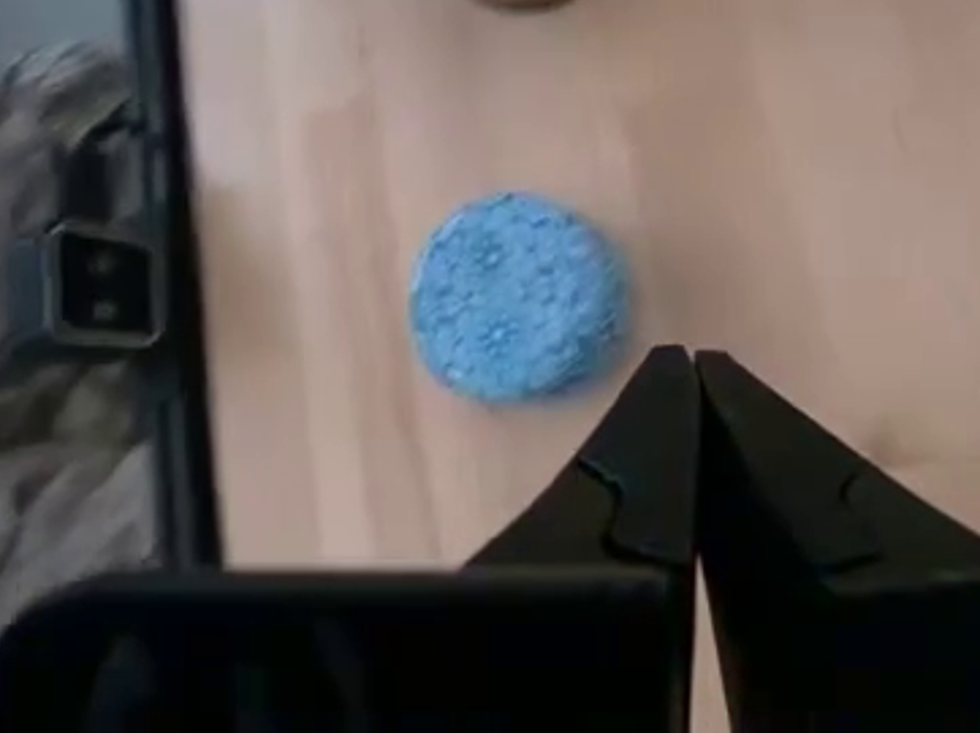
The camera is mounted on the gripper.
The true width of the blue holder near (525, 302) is 0.066 m.
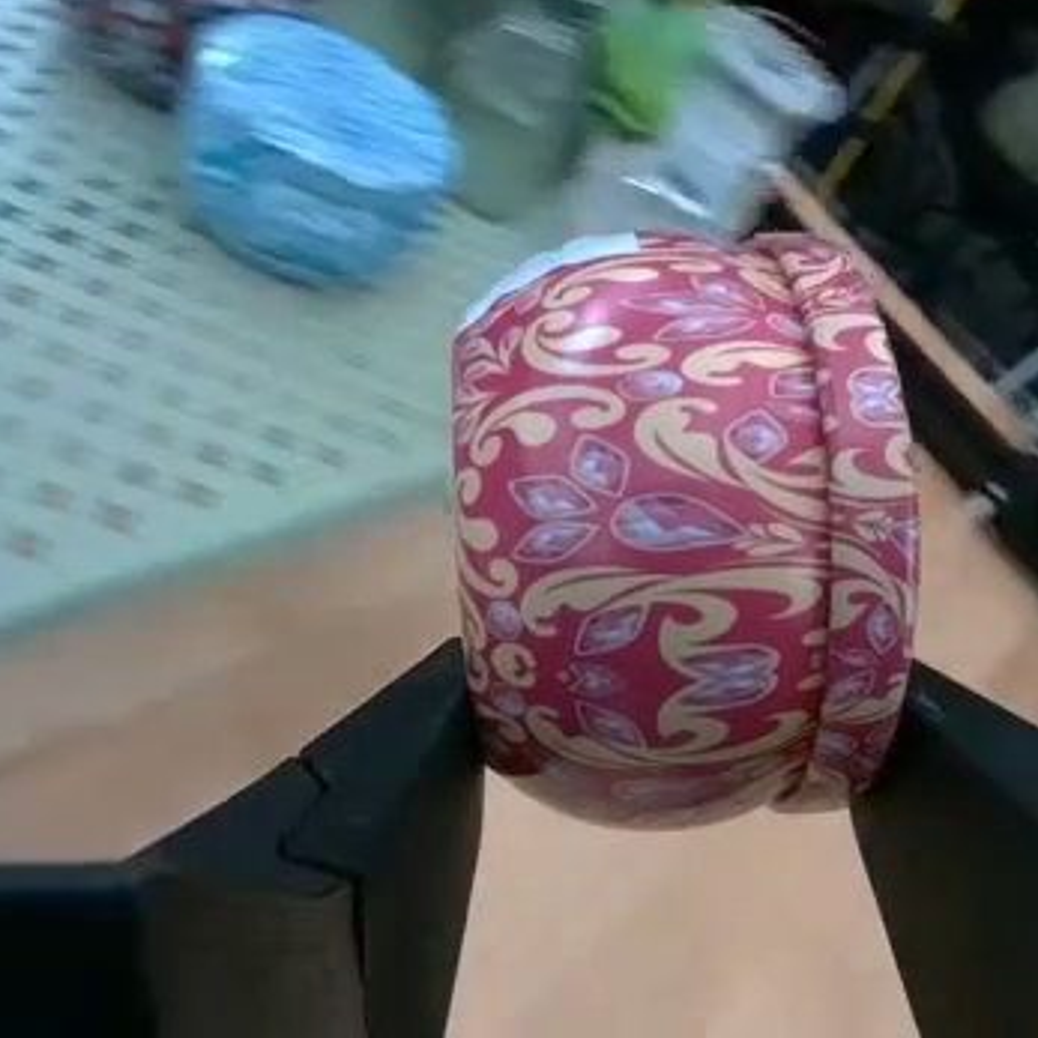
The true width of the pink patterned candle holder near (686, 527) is 0.040 m.
